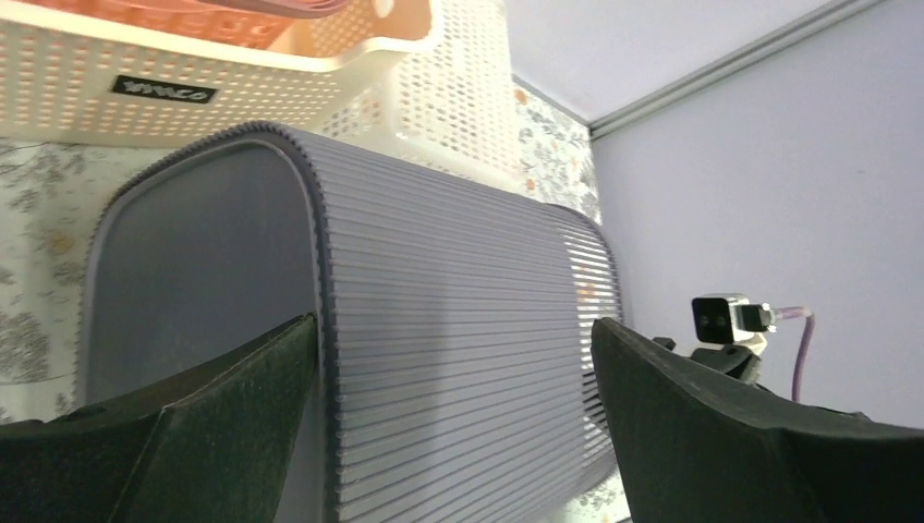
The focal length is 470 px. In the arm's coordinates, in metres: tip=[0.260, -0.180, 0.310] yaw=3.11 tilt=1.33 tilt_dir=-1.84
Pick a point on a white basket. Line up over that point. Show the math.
White basket: pixel (69, 51)
Where the gripper would land: (402, 339)
Offset right in the image ≈ -0.118 m
Offset up in the image ≈ 0.147 m
Image right, in the arm's axes = (cos(yaw), sin(yaw)) = (cos(3.11), sin(3.11)) = (-1.000, 0.032)
Image up, in the arm's axes = (-sin(yaw), cos(yaw)) = (-0.032, -1.000)
Move = offset right × image right + offset up × image up = -0.118 × (-1.000, 0.032) + 0.147 × (-0.032, -1.000) = (0.113, -0.151) m
Target = tip + move = (0.260, -0.180) + (0.113, -0.151) = (0.373, -0.331) m
Distance to move = √(0.113² + (-0.151)²) = 0.189 m
Lined up to begin with (within 0.02 m)? 0.189 ≥ 0.02, so no
